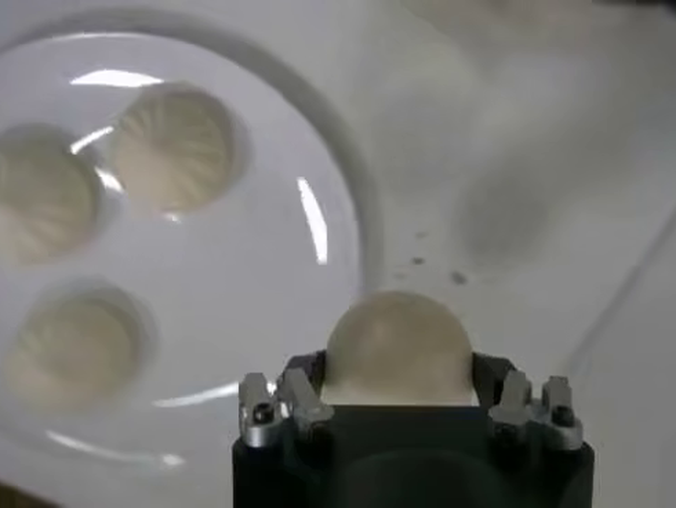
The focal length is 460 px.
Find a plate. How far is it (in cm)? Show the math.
Pixel: (235, 275)
Opposite edges: (146, 36), (146, 467)
Apparent size = 467 − 36 = 431 px
True size ≈ 33.0 cm
Depth = focal length × true size ÷ apparent size = 460 × 33.0 ÷ 431 = 35.2 cm
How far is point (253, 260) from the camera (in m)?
0.36
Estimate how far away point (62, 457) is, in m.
0.36
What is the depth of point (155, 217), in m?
0.34
